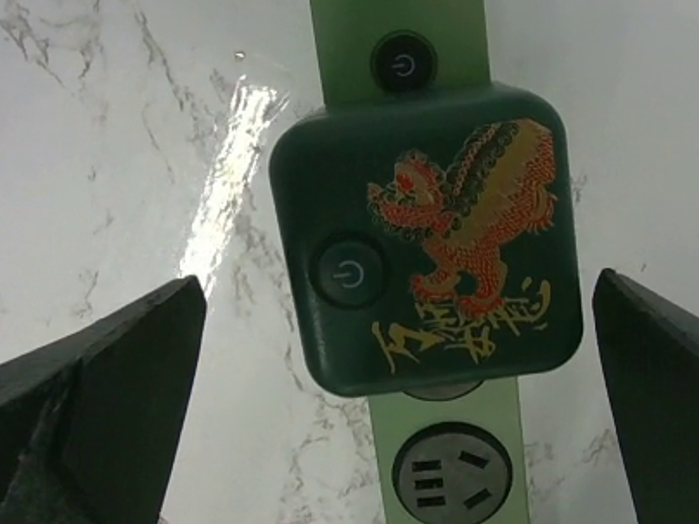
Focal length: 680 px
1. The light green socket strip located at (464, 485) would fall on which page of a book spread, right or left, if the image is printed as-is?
Right.
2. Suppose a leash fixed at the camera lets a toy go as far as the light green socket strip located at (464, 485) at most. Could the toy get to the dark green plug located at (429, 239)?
Yes.
